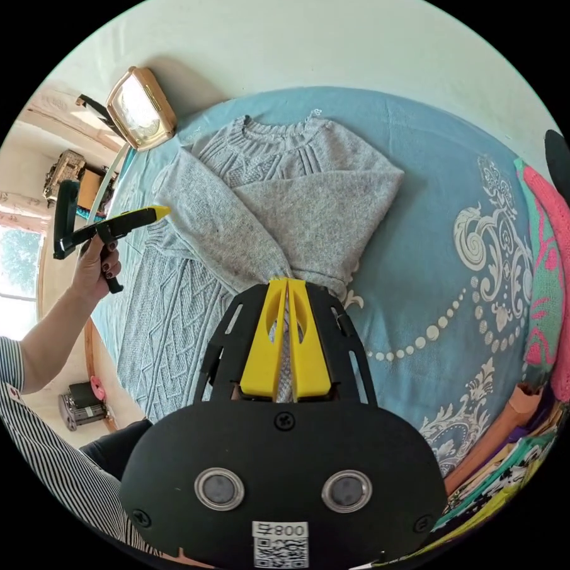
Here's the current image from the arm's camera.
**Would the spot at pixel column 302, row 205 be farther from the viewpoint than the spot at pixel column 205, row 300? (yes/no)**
no

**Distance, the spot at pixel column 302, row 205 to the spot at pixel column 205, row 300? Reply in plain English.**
I get 0.263 metres.

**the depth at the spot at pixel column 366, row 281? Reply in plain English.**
The depth is 0.260 metres.

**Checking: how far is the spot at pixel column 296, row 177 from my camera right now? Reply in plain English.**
It's about 0.295 metres away.

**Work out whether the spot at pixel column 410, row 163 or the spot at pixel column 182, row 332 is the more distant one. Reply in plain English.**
The spot at pixel column 182, row 332 lies farther out.

